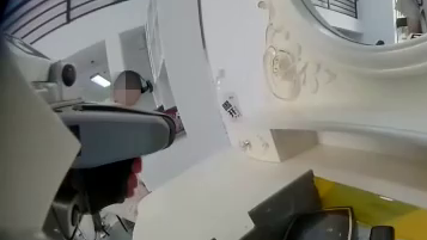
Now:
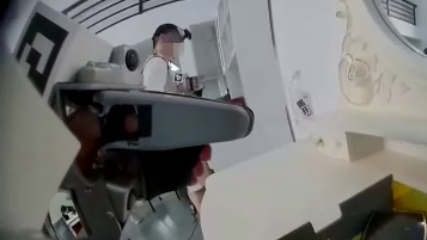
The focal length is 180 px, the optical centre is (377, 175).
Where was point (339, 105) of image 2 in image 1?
[267, 103]
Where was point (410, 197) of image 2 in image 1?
[334, 193]
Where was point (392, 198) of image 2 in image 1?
[319, 197]
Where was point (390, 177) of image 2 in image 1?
[310, 173]
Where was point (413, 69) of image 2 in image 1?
[336, 54]
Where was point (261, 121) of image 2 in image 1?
[195, 131]
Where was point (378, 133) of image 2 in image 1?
[304, 126]
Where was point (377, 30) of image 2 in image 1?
[298, 17]
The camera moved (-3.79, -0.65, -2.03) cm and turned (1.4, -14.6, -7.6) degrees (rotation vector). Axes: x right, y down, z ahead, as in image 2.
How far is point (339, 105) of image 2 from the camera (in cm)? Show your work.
Match in image 1: (267, 103)
Lens distortion: too large to triangulate
Estimated depth: about 49.9 cm
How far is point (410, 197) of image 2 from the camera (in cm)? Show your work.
Match in image 1: (334, 193)
Lens distortion: small
Without the rotation = (334, 193) rotated by (-1.4, 14.6, 7.6) degrees = (378, 194)
Shift in x = 378 - 410 = -32 px
Pixels from centre = 378 - 377 = 1 px
Depth = (focal length * move right - pixels from centre * move ahead) / shift = (180 * (-3.79) - 1 * (-2.03)) / (-32) = (-682.2 - (-2.03)) / (-32) = -680.17 / (-32) = 21.3 cm
